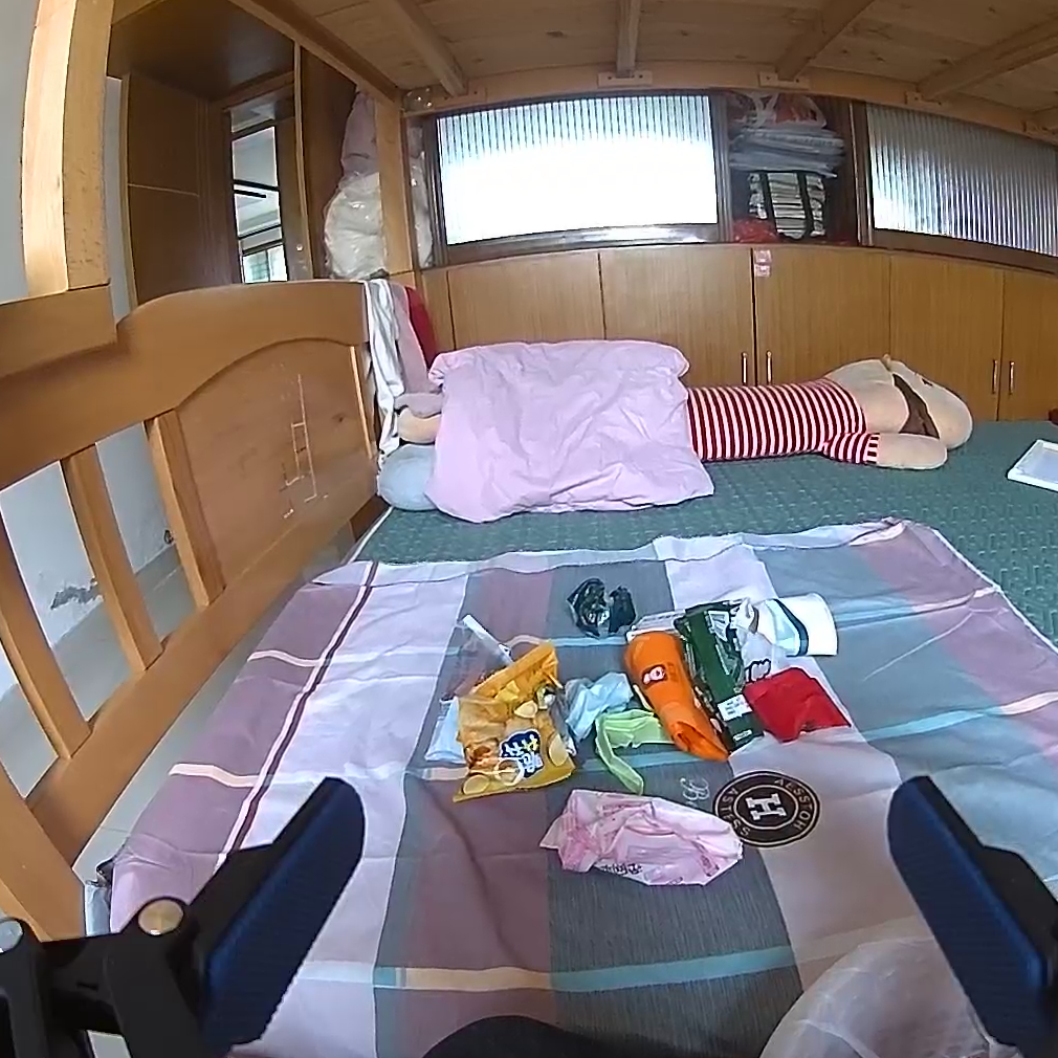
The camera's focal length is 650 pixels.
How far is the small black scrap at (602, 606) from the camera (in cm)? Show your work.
Real size ≈ 7.2 cm
Edges: (571, 613), (633, 601)
Apparent size = √((633 - 571)² + (613 - 601)²) = 63 px
Distance = focal length · real size / apparent size = 650 · 7.2 / 63 = 74.3 cm
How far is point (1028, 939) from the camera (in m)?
0.063
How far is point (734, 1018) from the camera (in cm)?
32.5
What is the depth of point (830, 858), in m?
0.423
